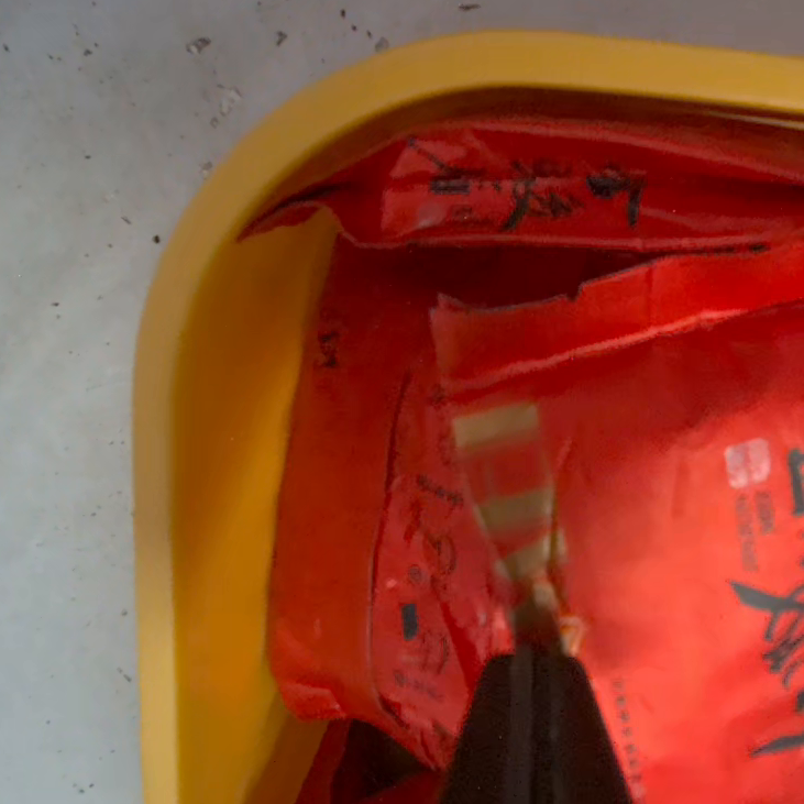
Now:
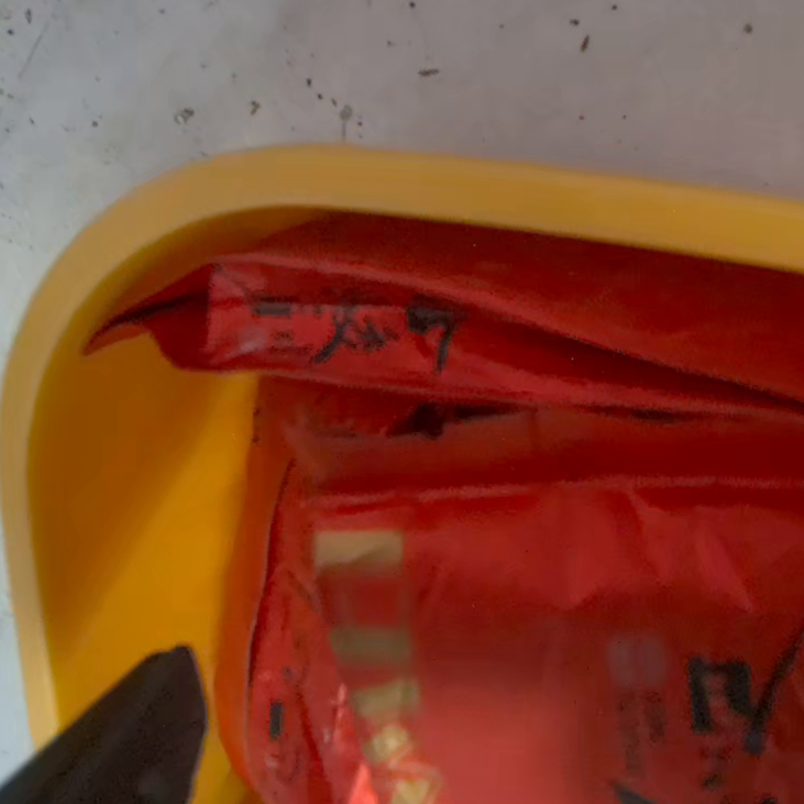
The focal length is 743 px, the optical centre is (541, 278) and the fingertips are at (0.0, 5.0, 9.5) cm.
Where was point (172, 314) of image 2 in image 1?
[342, 196]
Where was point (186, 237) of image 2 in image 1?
[368, 121]
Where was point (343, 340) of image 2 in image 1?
[527, 209]
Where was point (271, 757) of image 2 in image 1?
[409, 654]
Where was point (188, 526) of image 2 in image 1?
[268, 446]
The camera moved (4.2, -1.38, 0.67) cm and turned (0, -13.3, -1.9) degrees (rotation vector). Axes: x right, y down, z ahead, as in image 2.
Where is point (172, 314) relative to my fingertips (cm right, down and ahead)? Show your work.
In image 1: (342, 196)
Lens distortion: small
Corrected for the turn = (342, 196) rotated by (0, 13.3, 1.9) degrees = (522, 195)
Shift in x = 522 - 172 = 350 px
Pixels from centre = 522 - 541 = -19 px
Depth = (focal length · move right - pixels from centre · move ahead) / shift = (743 · 4.2 - (-19) · 0.67) / 350 = (3120.6 - (-12.73)) / 350 = 3133.33 / 350 = 9.0 cm
Right of the camera = (x - centre x) · depth / focal length = (172 - 541) · 9.0 / 743 = -4.5 cm
Down from the camera = (y - centre y) · depth / focal length = (314 - 278) · 9.0 / 743 = 0.4 cm
Offset = (right, down, depth) - fingertips = (-4.5, 0.4, 9.0) - (0.0, 5.0, 9.5) = (-4.5, -4.6, -0.5) cm
Between the fingers? no
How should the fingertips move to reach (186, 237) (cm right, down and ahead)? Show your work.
In image 1: (368, 121)
Lens distortion: small
Corrected for the turn = (368, 121) rotated by (0, 13.3, 1.9) degrees = (549, 122)
Shift in x = 549 - 186 = 363 px
Pixels from centre = 549 - 541 = 8 px
Depth = (focal length · move right - pixels from centre · move ahead) / shift = (743 · 4.2 - 8 · 0.67) / 363 = (3120.6 - 5.36) / 363 = 3115.24 / 363 = 8.6 cm
Right of the camera = (x - centre x) · depth / focal length = (186 - 541) · 8.6 / 743 = -4.1 cm
Down from the camera = (y - centre y) · depth / focal length = (237 - 278) · 8.6 / 743 = -0.5 cm
Offset = (right, down, depth) - fingertips = (-4.1, -0.5, 8.6) - (0.0, 5.0, 9.5) = (-4.1, -5.5, -0.9) cm
Between the fingers? no
